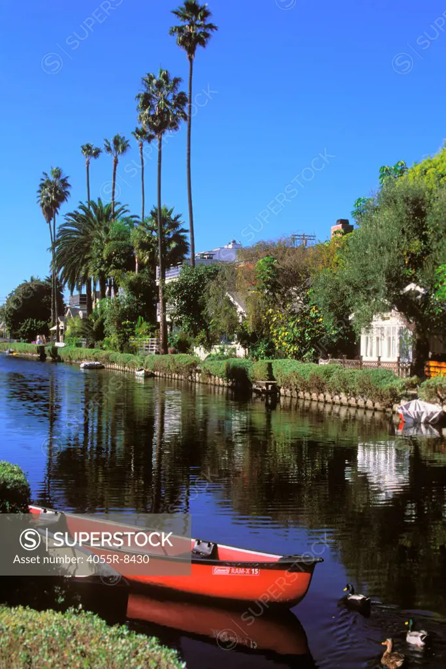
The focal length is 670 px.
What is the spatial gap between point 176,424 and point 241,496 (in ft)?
43.2

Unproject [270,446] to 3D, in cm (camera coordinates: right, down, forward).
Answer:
(170, 398, 2383)

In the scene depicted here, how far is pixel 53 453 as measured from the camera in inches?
848

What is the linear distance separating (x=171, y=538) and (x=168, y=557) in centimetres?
55

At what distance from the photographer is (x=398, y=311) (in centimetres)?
3747

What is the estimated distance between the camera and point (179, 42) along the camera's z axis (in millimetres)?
59875

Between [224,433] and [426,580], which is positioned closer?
[426,580]

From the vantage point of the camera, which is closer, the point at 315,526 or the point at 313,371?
the point at 315,526

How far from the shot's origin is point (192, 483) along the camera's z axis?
692 inches

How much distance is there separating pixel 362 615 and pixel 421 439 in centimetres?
1701

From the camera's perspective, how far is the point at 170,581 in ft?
30.5

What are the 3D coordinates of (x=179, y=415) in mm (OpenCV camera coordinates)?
(-2108, 3918, 32281)

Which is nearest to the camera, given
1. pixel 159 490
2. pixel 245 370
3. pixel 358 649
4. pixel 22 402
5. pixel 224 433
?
pixel 358 649

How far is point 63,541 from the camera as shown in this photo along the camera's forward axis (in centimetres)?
955

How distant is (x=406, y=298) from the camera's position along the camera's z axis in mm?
36000

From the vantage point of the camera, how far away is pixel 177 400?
1563 inches

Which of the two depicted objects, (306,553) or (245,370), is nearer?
(306,553)

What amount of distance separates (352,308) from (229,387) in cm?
1537

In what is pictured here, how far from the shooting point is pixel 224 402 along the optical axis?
129 feet

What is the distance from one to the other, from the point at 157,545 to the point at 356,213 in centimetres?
3621

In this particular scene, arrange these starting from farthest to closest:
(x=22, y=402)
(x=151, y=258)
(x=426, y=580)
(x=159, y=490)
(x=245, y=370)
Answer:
(x=151, y=258), (x=245, y=370), (x=22, y=402), (x=159, y=490), (x=426, y=580)

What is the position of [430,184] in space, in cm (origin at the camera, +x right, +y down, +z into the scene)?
(1145, -829, 3706)

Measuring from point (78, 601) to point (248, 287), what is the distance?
45.1 m
